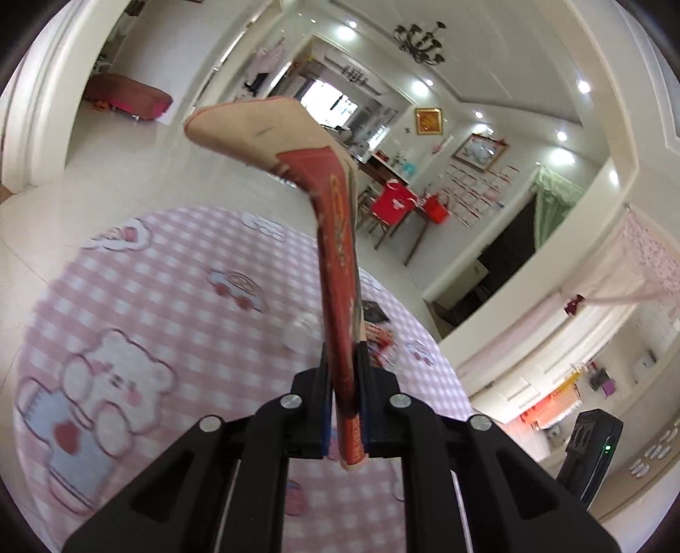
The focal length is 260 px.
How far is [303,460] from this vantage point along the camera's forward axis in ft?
0.542

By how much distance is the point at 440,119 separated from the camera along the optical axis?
12.025ft

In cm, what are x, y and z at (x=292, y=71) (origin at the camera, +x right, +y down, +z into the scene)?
(-92.3, -391.7, 356.5)

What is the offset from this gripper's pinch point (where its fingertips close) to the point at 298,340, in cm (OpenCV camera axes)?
(-4.5, 2.3, 13.2)

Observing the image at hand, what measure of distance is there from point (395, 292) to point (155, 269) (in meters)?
2.433

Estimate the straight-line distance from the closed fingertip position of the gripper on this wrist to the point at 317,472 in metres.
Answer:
0.115

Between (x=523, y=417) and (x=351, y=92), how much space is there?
20.455ft

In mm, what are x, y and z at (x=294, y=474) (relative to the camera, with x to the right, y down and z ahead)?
(-35, 138, 152)

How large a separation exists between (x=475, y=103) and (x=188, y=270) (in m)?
4.179

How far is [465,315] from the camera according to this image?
312.2cm

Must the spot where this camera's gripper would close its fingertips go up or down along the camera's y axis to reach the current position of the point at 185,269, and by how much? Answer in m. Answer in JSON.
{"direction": "up", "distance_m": 0.050}

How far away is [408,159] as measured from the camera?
4.097 metres

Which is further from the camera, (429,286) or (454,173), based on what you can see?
(454,173)

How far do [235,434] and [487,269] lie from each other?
330.5 cm

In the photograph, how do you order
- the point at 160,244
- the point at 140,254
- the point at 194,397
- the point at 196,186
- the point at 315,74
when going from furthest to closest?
the point at 315,74 > the point at 196,186 > the point at 160,244 > the point at 140,254 > the point at 194,397

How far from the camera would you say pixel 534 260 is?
4.910 feet

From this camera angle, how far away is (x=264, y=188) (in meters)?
2.384

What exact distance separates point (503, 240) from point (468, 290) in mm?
795

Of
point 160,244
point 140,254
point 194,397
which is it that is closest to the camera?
point 194,397

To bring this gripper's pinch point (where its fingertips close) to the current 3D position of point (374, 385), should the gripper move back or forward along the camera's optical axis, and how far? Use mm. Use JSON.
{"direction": "back", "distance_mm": 45}

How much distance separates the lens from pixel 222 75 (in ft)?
8.149

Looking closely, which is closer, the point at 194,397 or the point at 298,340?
the point at 194,397

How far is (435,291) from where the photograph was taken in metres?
2.891

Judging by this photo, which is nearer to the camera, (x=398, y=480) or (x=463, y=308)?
(x=398, y=480)

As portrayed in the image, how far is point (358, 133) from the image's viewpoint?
4.732 m

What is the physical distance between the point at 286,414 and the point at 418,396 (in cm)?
29.7

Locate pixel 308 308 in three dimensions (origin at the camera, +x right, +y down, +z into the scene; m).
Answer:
(-0.041, 0.028, 0.313)
